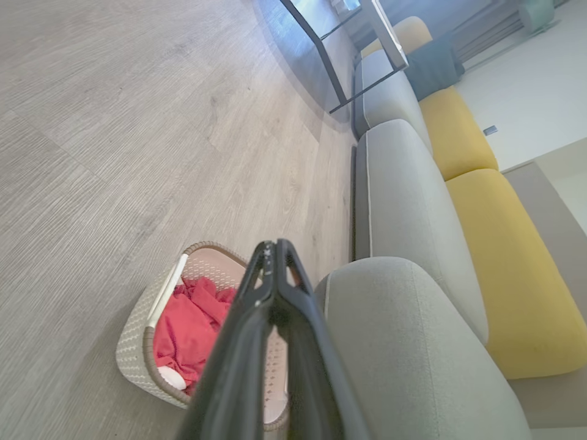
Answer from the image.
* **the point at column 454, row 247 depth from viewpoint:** 1145 millimetres.
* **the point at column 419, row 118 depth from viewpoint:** 2105 millimetres.
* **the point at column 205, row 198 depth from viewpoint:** 715 millimetres.
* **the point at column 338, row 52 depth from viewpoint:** 2403 millimetres.
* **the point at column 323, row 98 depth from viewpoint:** 1725 millimetres.
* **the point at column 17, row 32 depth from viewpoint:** 488 millimetres.
